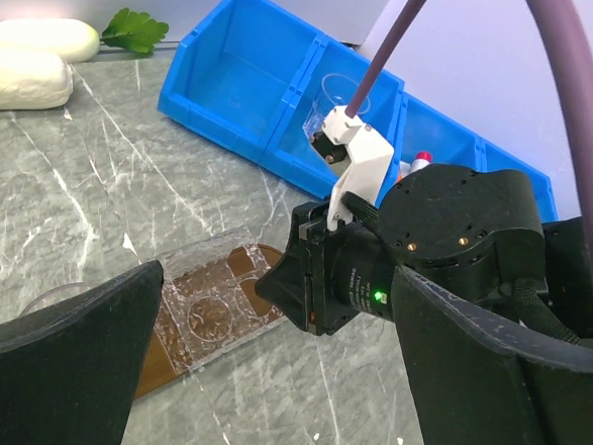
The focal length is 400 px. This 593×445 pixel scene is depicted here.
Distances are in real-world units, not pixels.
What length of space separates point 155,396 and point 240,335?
10.0 cm

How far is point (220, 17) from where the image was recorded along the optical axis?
0.566 m

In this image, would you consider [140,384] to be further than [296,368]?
No

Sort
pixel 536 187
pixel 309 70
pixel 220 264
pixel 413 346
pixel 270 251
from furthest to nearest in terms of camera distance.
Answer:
pixel 536 187
pixel 309 70
pixel 270 251
pixel 220 264
pixel 413 346

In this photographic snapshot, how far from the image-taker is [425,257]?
17.4 cm

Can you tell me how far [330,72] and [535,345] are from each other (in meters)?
0.632

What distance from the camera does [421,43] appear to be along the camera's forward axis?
0.792 metres

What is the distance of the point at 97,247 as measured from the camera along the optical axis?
427 millimetres

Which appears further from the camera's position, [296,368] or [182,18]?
[182,18]

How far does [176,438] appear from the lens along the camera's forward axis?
366 millimetres

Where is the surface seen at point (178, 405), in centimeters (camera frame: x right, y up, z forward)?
(-11.6, -17.8, 38.1)

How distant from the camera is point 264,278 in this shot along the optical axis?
13.93 inches

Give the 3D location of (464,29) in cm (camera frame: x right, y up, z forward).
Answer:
(30.6, 35.2, 72.3)

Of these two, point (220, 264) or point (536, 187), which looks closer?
point (220, 264)

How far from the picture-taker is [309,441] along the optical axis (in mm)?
413

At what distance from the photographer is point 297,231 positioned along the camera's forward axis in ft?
0.963

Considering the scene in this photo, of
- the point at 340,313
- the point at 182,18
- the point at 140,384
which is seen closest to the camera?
the point at 340,313

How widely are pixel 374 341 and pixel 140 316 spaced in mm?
426

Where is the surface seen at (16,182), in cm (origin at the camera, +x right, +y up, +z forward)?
(-30.8, 4.4, 42.7)

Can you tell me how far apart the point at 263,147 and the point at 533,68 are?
0.483m

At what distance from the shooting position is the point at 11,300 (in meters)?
0.369

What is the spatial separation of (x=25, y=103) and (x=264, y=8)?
364 millimetres

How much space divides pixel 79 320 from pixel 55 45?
1.829 ft
